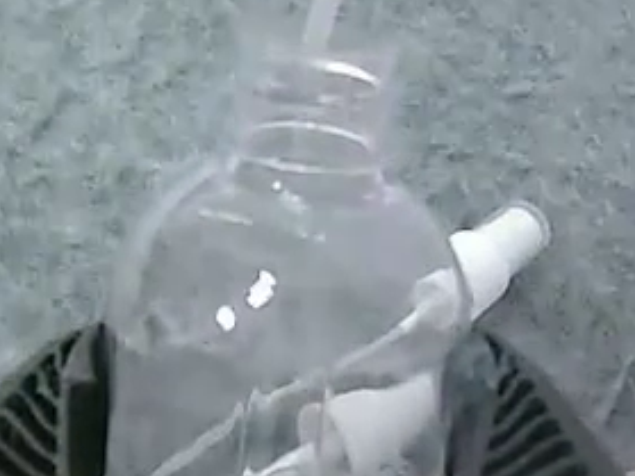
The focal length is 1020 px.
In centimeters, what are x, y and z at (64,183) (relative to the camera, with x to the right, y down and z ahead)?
(-7.0, -1.5, 28.3)

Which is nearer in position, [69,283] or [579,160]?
[69,283]

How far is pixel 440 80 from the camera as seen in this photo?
13.38 inches

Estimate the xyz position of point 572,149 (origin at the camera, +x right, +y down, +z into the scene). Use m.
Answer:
(0.085, -0.030, 0.340)

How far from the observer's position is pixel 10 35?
0.997 feet

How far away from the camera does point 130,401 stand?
0.128m

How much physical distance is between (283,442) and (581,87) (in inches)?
10.19

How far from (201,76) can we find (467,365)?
0.682 feet

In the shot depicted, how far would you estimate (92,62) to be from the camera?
12.06 inches

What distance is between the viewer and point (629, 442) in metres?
0.288

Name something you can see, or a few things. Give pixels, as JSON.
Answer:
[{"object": "open bottle", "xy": [265, 299]}]

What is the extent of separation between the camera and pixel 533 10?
37.2cm

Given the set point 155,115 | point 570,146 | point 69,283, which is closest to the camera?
point 69,283

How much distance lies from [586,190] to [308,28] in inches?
4.15

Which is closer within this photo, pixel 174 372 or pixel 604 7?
pixel 174 372

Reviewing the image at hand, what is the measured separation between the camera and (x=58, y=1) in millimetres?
316

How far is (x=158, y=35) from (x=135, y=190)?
2.31 inches

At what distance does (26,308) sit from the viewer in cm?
26.2
